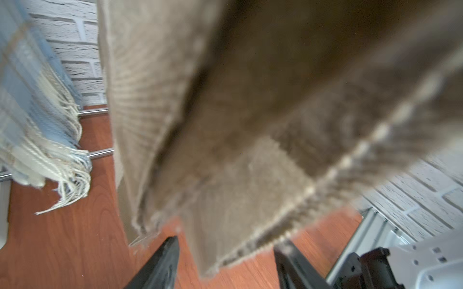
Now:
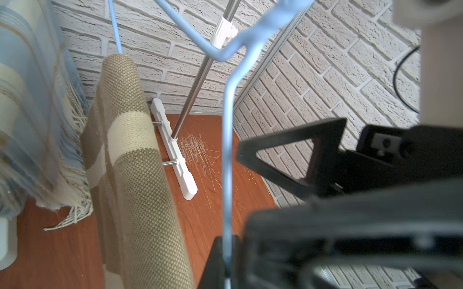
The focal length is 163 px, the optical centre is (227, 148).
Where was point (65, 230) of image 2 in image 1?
[59, 212]
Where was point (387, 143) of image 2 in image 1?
moved
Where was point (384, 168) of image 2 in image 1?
moved
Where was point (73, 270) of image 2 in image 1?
[66, 254]
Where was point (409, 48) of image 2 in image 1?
out of view
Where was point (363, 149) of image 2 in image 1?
moved
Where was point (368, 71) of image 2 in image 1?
out of view
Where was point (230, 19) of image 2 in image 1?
out of view
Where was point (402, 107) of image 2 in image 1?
out of view
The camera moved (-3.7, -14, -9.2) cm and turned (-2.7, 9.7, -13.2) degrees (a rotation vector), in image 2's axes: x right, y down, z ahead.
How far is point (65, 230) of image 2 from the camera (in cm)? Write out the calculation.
Same point in image 1: (59, 212)
Lens distortion: small, but non-square pixels can throw off triangulation
Estimated depth ~ 34.0 cm
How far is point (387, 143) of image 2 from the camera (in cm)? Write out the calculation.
Same point in image 1: it moved, so can't triangulate
Estimated depth ~ 10.9 cm
